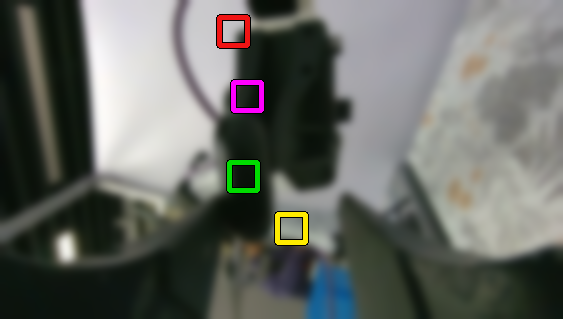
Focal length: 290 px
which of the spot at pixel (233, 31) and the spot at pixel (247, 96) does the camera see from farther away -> the spot at pixel (233, 31)
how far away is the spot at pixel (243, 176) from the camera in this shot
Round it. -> 5 inches
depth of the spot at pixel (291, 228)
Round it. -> 19 inches
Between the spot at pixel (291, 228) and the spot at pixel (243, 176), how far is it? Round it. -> 15 inches
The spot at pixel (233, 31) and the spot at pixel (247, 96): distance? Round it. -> 23 inches
